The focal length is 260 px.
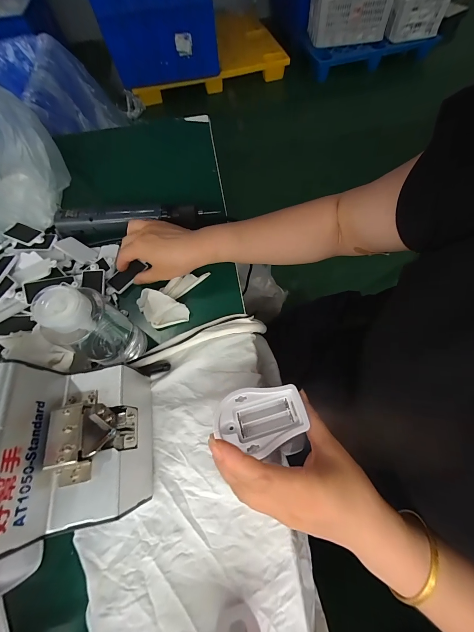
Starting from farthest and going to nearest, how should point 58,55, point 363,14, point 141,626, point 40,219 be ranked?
1. point 363,14
2. point 58,55
3. point 40,219
4. point 141,626

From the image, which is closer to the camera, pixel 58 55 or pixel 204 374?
pixel 204 374

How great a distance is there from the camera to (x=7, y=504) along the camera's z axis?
0.203 m

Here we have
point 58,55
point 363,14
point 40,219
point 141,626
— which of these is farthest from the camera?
point 363,14

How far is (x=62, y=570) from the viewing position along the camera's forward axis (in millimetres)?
291

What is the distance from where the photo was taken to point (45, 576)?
287 mm

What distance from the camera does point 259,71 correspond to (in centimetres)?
163.8

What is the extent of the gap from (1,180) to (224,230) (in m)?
0.385

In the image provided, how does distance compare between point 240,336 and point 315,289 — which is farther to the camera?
point 315,289

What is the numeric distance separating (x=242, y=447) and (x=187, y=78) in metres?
2.175

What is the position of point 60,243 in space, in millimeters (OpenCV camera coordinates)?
(-273, -117, 413)

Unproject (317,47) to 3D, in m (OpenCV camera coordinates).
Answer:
(0.593, -1.962, 1.677)

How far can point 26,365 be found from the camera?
233 mm

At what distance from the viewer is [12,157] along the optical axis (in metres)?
0.404

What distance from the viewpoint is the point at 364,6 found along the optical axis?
153.4 cm

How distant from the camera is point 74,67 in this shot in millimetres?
793

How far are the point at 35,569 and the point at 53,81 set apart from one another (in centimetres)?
102.8

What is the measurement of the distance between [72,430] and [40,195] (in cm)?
38.1

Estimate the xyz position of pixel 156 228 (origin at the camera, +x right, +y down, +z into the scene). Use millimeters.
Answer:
(-106, -120, 347)

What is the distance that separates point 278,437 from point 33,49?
127.0cm

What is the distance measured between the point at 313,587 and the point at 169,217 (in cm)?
52.5

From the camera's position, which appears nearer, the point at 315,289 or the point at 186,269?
the point at 186,269

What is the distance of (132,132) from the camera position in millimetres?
538
